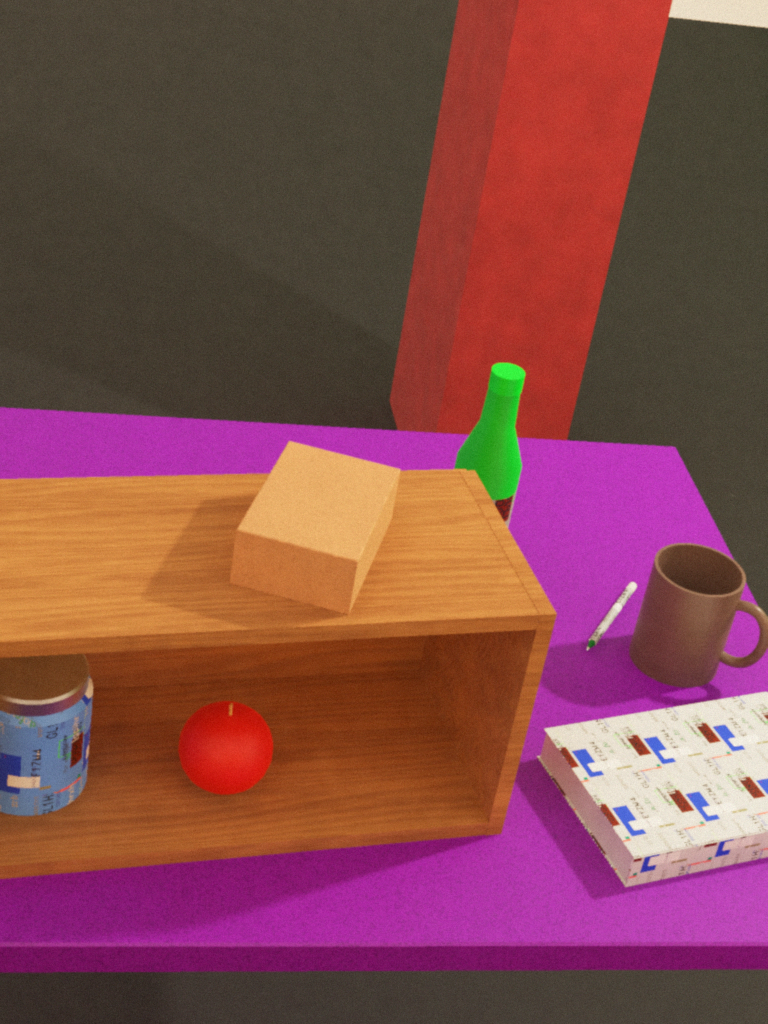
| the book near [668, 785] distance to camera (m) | 1.39 |
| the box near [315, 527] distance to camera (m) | 1.21 |
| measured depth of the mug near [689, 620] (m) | 1.51 |
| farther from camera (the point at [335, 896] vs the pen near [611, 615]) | pen near [611, 615] |
